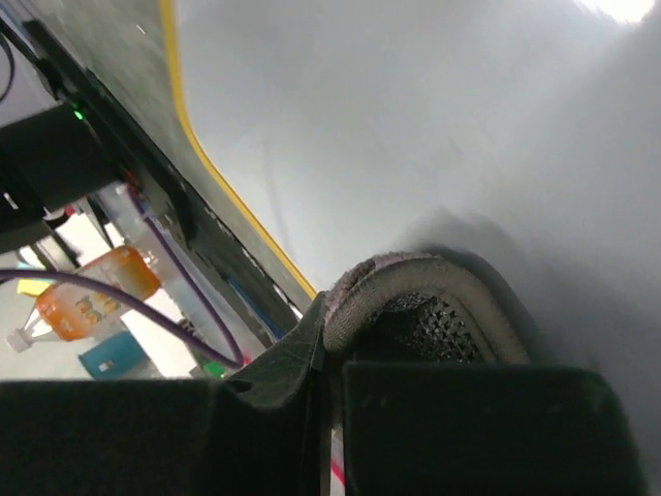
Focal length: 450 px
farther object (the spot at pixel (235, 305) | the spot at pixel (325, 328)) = spot at pixel (235, 305)
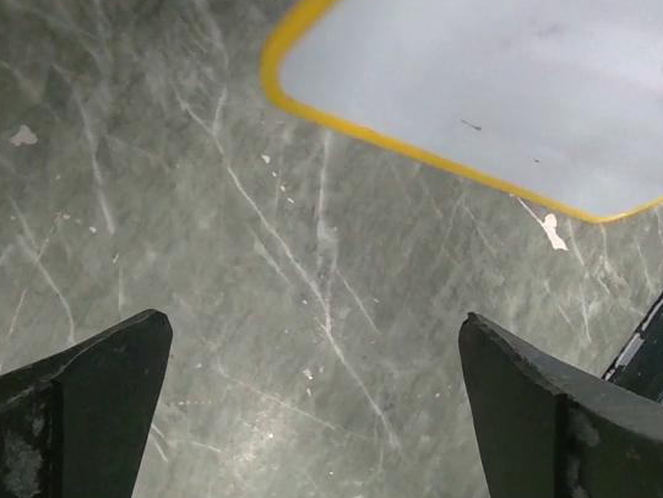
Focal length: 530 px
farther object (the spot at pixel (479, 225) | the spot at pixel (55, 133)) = spot at pixel (479, 225)
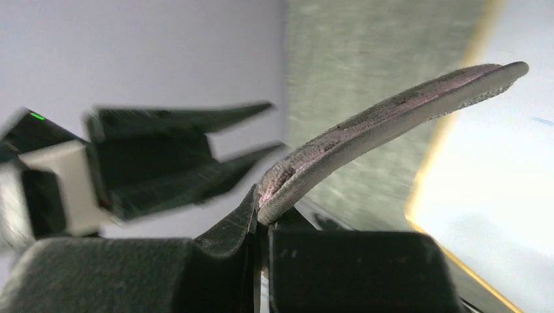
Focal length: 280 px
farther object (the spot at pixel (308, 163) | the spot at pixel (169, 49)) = spot at pixel (169, 49)
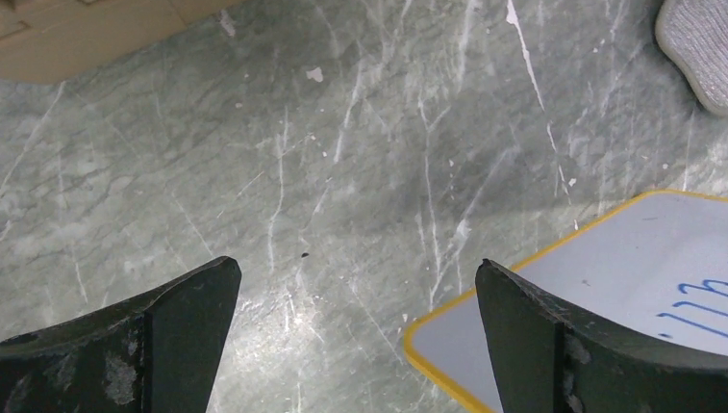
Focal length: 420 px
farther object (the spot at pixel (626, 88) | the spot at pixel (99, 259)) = spot at pixel (626, 88)
